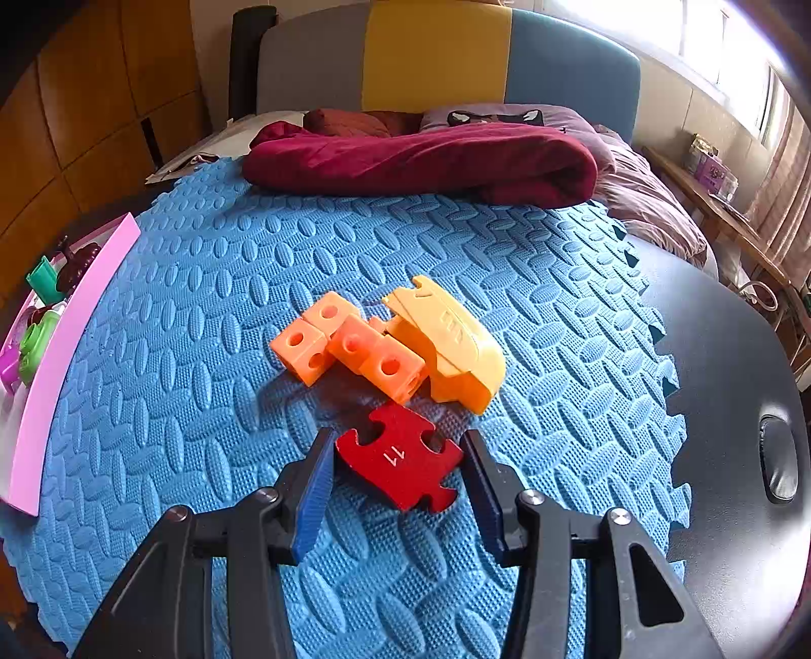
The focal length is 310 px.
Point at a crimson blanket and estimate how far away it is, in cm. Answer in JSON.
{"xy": [502, 163], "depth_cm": 19.4}
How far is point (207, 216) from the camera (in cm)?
23.7
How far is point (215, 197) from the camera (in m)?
0.260
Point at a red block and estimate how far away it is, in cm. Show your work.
Location: (398, 463)
Edges: (379, 489), (434, 425)
Size in the image = √((434 − 379)² + (489 − 425)²) = 84 px
Real size ≈ 3.1 cm
Distance = focal length × real size / size in the image = 310 × 3.1 / 84 = 11.4 cm
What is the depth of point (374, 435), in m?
0.126
